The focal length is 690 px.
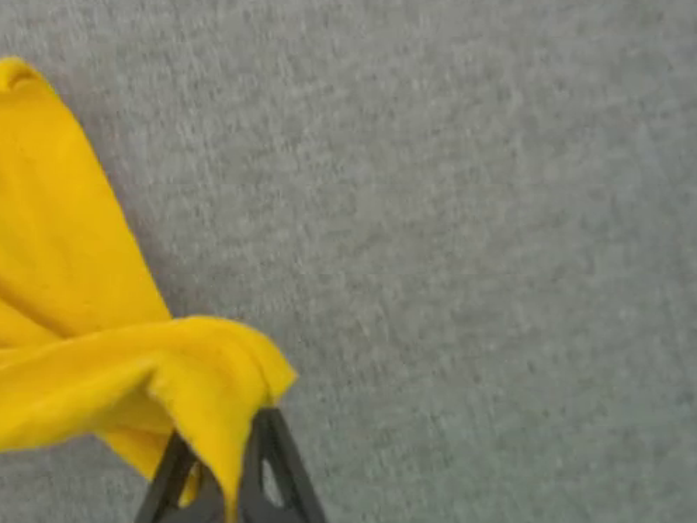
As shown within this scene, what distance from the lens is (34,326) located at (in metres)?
0.113

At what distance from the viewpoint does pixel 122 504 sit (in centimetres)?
11.5

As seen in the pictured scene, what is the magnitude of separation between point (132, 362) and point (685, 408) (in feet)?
0.301

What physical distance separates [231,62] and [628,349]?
0.282 ft

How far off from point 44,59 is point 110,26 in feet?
0.046

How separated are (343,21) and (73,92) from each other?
51 millimetres

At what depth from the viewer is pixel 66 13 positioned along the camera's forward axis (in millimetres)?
130

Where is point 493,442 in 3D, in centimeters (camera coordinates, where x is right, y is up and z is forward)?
(2.4, -3.1, 12.1)

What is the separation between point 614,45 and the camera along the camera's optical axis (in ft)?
0.445

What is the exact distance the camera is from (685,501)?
12.2 centimetres

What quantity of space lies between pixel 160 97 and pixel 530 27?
68 millimetres

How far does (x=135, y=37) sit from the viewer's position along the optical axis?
130mm

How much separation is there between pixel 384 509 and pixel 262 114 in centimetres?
7.3

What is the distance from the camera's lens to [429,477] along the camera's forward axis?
12.0 cm

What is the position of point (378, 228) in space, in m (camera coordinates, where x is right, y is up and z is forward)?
(0.005, 0.006, 0.126)

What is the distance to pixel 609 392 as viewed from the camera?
0.124 m

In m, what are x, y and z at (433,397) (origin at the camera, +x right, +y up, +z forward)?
(0.014, -0.023, 0.122)

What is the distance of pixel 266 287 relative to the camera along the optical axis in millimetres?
123
